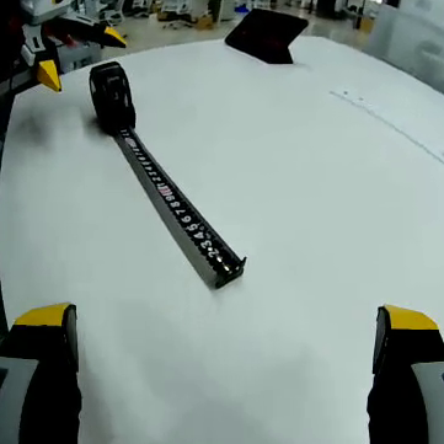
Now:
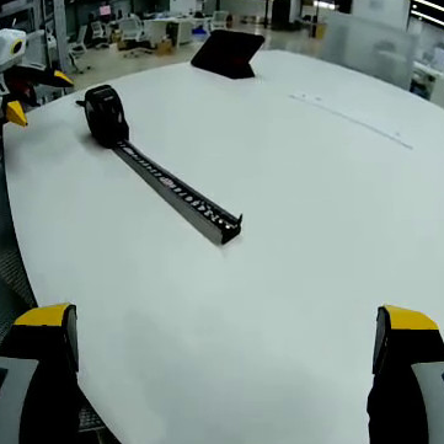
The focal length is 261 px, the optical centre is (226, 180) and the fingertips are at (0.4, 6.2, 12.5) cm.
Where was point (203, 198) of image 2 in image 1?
[204, 222]
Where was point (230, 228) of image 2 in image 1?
[230, 270]
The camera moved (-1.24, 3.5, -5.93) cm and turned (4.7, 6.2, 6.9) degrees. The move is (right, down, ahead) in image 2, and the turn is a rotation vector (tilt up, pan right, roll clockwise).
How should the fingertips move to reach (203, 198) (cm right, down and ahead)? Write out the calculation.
Match in image 1: (204, 222)
Lens distortion: small
Without the rotation = (204, 222) rotated by (-4.7, -6.2, -6.9) degrees = (181, 249)
Disparity in y = 249 - 198 = 51 px
Pixels from centre = 249 - 180 = 69 px
Depth = (focal length × move down - pixels from centre × move ahead) / disparity = (261 × 3.5 - 69 × (-5.93)) / 51 = (913.5 - (-409.17)) / 51 = 1322.67 / 51 = 25.9 cm
Right of the camera = (x - centre x) × depth / focal length = (203 - 226) × 25.9 / 261 = -2.3 cm
Down from the camera = (y - centre y) × depth / focal length = (198 - 180) × 25.9 / 261 = 1.8 cm
From the fingertips = (right, down, depth) - fingertips = (-2.3, 1.8, 25.9) - (0.4, 6.2, 12.5) = (-2.7, -4.4, 13.4) cm
Would closing now pinch that exact spot? no
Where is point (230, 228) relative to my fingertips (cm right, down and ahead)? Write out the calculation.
Match in image 1: (230, 270)
Lens distortion: small
Without the rotation = (230, 270) rotated by (-4.7, -6.2, -6.9) degrees = (214, 295)
Disparity in y = 295 - 228 = 67 px
Pixels from centre = 295 - 180 = 115 px
Depth = (focal length × move down - pixels from centre × move ahead) / disparity = (261 × 3.5 - 115 × (-5.93)) / 67 = (913.5 - (-681.95)) / 67 = 1595.45 / 67 = 23.8 cm
Right of the camera = (x - centre x) × depth / focal length = (230 - 226) × 23.8 / 261 = 0.4 cm
Down from the camera = (y - centre y) × depth / focal length = (228 - 180) × 23.8 / 261 = 4.4 cm
From the fingertips = (right, down, depth) - fingertips = (0.4, 4.4, 23.8) - (0.4, 6.2, 12.5) = (0.0, -1.8, 11.3) cm
Would closing now pinch that exact spot? no
